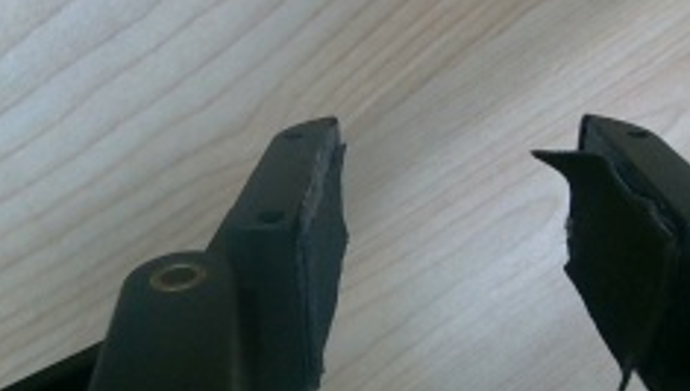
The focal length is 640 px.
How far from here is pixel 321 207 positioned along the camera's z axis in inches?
3.72

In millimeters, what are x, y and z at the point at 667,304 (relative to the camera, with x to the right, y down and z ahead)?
(42, 14, 78)

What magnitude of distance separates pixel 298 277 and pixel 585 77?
0.130 meters

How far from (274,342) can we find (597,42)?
14.1 centimetres

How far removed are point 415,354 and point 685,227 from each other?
0.361 ft

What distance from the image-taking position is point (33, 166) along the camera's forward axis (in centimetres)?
17.1

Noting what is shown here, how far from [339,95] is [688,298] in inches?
4.55

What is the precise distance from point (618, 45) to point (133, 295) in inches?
6.20

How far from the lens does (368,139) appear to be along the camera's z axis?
0.176 metres

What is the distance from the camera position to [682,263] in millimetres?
76

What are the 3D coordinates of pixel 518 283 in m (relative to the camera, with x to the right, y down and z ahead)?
(0.049, 0.025, 0.177)

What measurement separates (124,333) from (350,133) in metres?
0.112

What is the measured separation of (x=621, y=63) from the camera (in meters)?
0.180

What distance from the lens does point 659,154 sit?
0.092m

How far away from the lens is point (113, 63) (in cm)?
17.3

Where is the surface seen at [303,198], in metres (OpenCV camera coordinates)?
(-0.005, 0.000, 0.089)

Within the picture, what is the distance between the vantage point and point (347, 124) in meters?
0.175

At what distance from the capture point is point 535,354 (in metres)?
0.177
